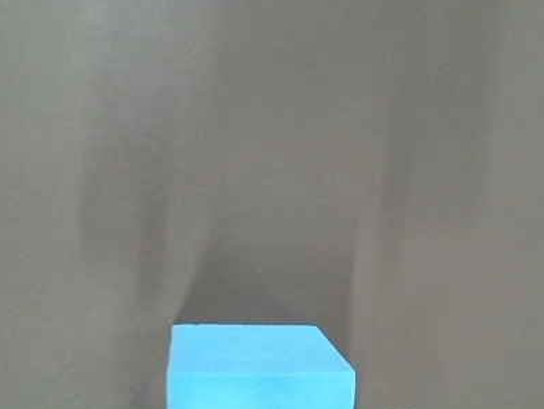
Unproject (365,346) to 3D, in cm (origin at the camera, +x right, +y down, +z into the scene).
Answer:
(4.0, 6.1, 22.7)

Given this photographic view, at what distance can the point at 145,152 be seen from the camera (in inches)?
8.28

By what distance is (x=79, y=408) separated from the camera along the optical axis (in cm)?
20.9

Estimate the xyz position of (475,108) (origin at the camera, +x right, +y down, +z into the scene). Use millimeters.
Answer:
(87, -41, 229)

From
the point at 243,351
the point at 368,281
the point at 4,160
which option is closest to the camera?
the point at 243,351

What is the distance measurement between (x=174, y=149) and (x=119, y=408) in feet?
0.35

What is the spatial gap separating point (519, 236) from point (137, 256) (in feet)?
0.54

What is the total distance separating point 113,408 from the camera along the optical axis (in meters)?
0.21

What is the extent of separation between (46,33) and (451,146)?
0.553 feet

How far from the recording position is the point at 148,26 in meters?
0.21

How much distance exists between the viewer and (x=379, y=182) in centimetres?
22.5

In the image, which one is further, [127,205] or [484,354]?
[484,354]

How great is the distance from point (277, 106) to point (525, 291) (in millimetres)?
137

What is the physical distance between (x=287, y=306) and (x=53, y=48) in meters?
0.14

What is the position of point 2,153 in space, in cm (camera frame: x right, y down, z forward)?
(-10.3, -1.9, 20.2)

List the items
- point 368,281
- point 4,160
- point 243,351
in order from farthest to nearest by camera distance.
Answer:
point 368,281 > point 4,160 > point 243,351

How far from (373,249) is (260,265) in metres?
0.05

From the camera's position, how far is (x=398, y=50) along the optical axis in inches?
8.79

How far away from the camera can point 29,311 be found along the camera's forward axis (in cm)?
20.5

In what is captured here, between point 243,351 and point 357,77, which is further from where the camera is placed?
point 357,77

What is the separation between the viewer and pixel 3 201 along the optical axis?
20.3 centimetres

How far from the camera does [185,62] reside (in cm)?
21.1
